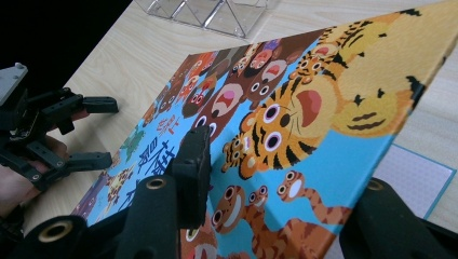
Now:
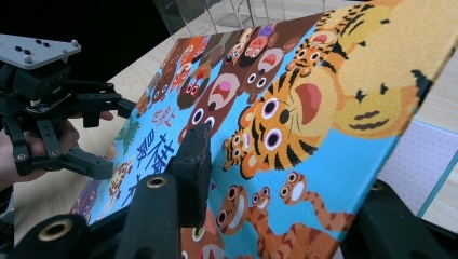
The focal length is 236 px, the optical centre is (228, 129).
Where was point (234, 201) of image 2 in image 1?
moved
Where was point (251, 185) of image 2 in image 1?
moved
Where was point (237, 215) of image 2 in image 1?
moved
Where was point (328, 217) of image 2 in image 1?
on the gripper
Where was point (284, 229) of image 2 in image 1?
moved
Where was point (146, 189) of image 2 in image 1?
on the gripper
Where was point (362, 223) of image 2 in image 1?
on the gripper
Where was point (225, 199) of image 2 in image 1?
moved
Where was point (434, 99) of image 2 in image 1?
out of view
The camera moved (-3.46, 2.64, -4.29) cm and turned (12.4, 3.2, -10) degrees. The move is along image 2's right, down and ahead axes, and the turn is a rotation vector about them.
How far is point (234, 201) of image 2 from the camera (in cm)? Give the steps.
Match in image 1: it moved, so can't triangulate
Estimated depth: about 8.4 cm
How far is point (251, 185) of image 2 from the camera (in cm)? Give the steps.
Match in image 1: it moved, so can't triangulate
Estimated depth: about 8.1 cm
